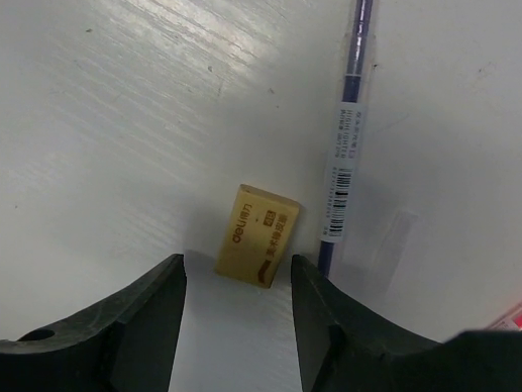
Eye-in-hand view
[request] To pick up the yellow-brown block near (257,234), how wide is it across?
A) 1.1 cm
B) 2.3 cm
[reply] B)
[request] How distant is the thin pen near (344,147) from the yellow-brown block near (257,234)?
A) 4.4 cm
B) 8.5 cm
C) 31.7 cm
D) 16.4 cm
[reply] A)
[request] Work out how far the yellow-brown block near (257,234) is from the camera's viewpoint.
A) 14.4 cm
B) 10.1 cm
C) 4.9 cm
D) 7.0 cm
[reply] A)
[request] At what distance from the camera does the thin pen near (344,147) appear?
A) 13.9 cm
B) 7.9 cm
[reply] A)
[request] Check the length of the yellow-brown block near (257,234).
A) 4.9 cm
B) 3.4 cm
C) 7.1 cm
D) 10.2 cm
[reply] B)
